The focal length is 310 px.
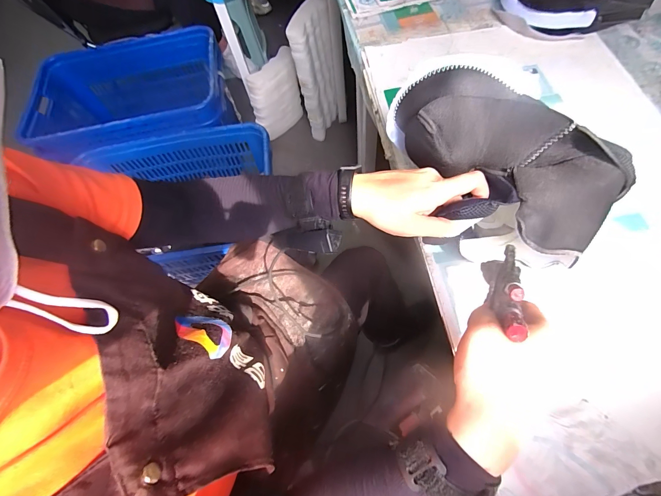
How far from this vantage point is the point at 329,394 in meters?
0.556

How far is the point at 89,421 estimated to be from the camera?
19.0 centimetres

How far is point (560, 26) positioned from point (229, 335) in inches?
33.60

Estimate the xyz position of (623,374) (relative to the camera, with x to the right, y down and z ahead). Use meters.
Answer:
(0.354, 0.152, 0.373)

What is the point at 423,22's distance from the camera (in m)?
0.721

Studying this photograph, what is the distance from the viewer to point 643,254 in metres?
0.432

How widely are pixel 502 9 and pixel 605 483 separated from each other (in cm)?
86.3

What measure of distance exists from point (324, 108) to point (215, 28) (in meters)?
0.647

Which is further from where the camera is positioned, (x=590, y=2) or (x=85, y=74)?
(x=85, y=74)

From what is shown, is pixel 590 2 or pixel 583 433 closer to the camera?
pixel 583 433

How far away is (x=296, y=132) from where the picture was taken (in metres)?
1.664

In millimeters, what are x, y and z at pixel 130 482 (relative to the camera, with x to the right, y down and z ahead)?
(-122, 143, 188)

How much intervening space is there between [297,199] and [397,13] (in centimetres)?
65.1

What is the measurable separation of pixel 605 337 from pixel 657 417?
0.305 feet

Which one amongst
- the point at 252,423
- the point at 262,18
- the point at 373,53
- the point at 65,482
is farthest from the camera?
the point at 262,18

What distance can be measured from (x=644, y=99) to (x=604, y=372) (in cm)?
51.2

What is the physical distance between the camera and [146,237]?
39.1cm

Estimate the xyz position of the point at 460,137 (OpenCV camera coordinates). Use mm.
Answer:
(153, -130, 366)

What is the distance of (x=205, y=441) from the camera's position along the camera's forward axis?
254 millimetres

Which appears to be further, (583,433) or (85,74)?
(85,74)

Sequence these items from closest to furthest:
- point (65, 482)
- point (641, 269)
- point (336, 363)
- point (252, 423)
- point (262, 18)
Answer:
point (65, 482) → point (252, 423) → point (641, 269) → point (336, 363) → point (262, 18)

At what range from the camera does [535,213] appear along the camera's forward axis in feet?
1.065

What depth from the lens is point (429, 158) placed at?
38.9cm
